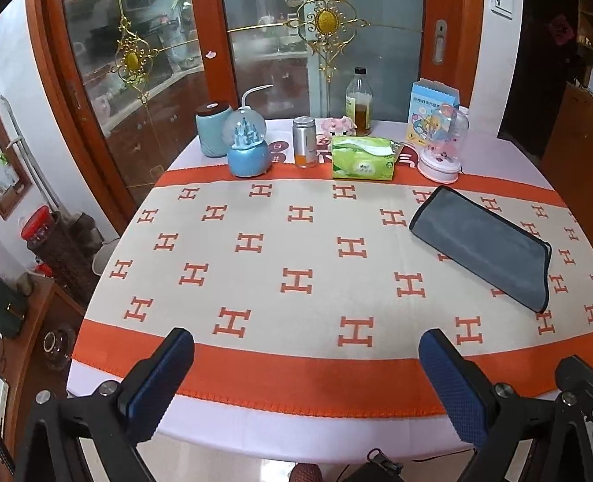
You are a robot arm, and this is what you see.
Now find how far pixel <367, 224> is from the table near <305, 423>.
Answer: The distance is about 35cm.
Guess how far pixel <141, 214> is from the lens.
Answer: Depth: 56cm.
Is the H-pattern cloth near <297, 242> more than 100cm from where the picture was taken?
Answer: No
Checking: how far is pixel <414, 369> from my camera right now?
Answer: Maybe 30cm.
